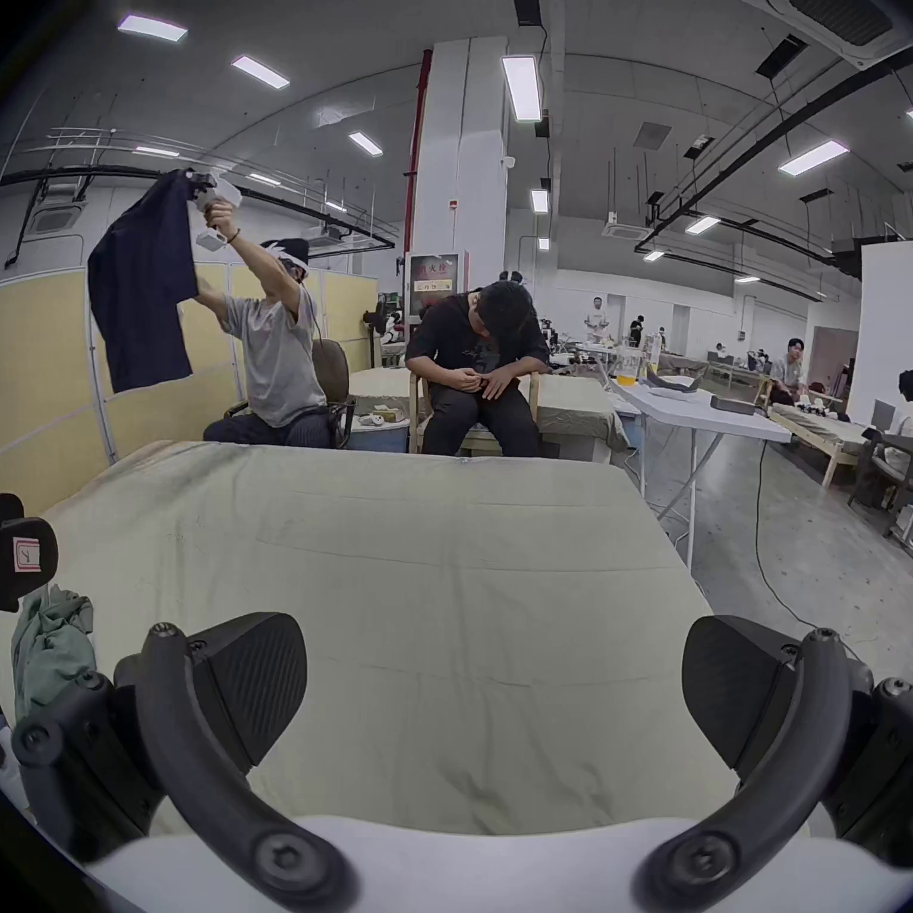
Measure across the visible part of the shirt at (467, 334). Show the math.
True size ≈ 57.0 cm
Opposite edges: (420, 322), (548, 355)
Size in pixels = sqrt((548 - 420)^2 + (355 - 322)^2) = 132 px
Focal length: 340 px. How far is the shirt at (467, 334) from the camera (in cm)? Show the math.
Depth = focal length * true size / size in pixels = 340 * 57.0 / 132 = 146.8 cm
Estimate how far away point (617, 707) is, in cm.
31.6
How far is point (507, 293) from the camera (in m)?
1.123
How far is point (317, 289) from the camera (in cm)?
237.2
